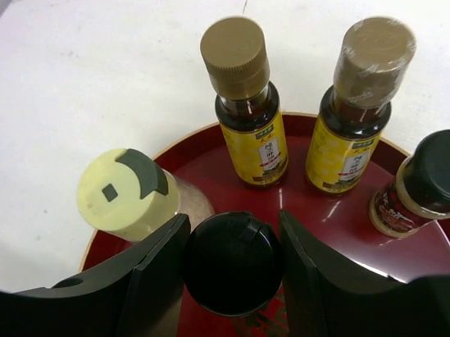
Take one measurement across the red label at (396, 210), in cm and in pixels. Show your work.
Physical span ≈ 3.4 cm
Edge pixels: (377, 192), (415, 229)
Span in the image = √((415 - 377)² + (229 - 192)²) = 53 px
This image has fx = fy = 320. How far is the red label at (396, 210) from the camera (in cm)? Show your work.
Distance = focal length × physical span / span in the image = 320 × 3.4 / 53 = 20.5 cm
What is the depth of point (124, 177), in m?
0.174
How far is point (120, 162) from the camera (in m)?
0.177
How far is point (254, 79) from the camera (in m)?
0.143
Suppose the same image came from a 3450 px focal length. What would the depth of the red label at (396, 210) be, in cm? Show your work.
Distance = focal length × physical span / span in the image = 3450 × 3.4 / 53 = 221.3 cm
